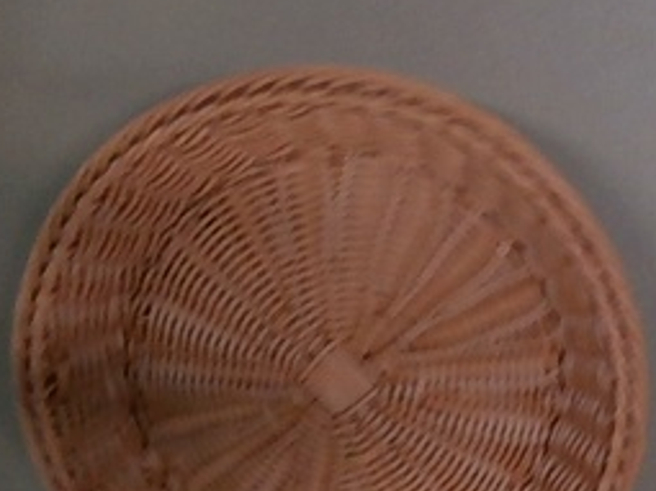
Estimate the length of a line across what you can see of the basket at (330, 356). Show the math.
Actual size ≈ 28.9 cm
Opposite edges: (16, 372), (644, 372)
Size in the image = 644 - 16 = 628 px
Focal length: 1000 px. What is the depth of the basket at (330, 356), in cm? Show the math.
Distance from the camera = focal length * actual size / size in the image = 1000 * 28.9 / 628 = 46.0 cm
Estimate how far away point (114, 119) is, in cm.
48.2
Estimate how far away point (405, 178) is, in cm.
46.8
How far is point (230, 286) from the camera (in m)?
0.491
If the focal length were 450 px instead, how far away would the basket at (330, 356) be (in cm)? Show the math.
Distance from the camera = focal length * actual size / size in the image = 450 * 28.9 / 628 = 20.7 cm
